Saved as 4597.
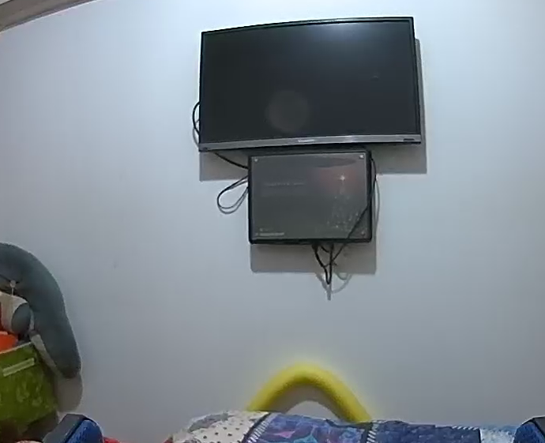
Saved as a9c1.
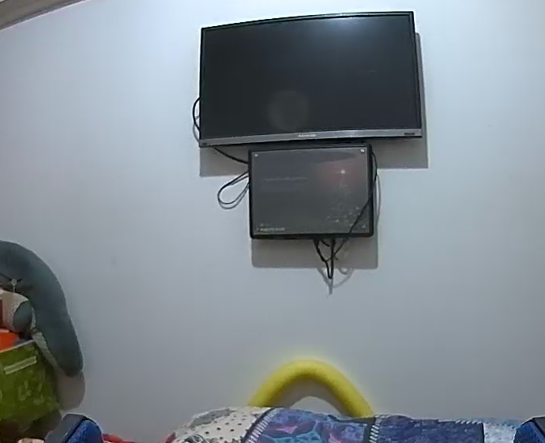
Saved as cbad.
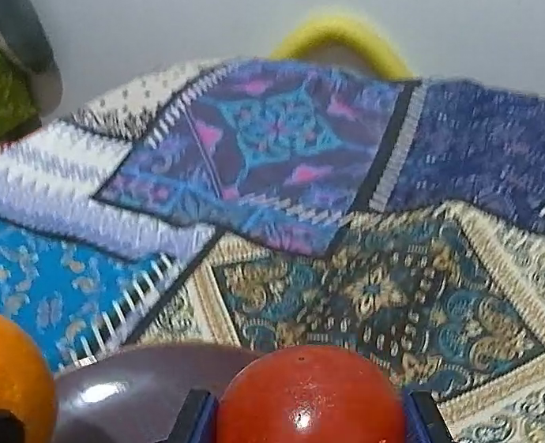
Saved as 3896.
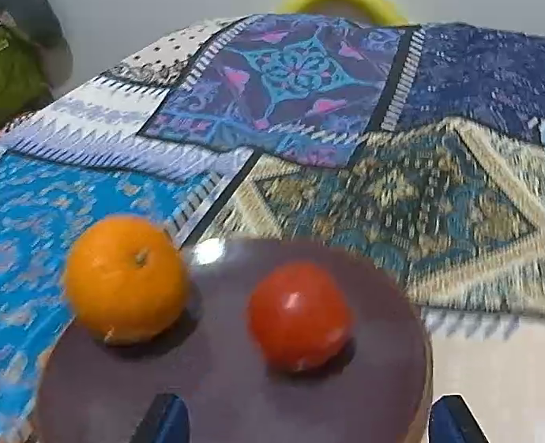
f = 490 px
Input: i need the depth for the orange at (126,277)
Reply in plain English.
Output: The camera is 23 cm from the orange at (126,277).
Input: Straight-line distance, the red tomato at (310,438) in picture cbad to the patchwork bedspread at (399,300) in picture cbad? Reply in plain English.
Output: That's roughly 18 cm.
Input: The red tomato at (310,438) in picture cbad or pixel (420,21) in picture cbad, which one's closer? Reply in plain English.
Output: Looks like the red tomato at (310,438) in picture cbad.
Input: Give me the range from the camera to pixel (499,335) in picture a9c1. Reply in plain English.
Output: Approximately 144 cm.
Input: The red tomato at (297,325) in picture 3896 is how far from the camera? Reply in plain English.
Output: 21 cm or so.
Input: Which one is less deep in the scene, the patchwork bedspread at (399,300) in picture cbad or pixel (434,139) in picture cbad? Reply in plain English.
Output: The patchwork bedspread at (399,300) in picture cbad.
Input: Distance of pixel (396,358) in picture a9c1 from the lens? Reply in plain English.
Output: The camera is 151 cm from pixel (396,358) in picture a9c1.
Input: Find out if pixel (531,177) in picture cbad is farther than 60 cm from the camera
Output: no
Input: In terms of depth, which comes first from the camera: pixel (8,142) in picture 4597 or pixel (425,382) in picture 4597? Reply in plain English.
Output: Pixel (425,382) in picture 4597 is closest.
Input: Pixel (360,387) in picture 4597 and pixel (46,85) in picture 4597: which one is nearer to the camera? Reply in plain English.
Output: I'd say pixel (360,387) in picture 4597.
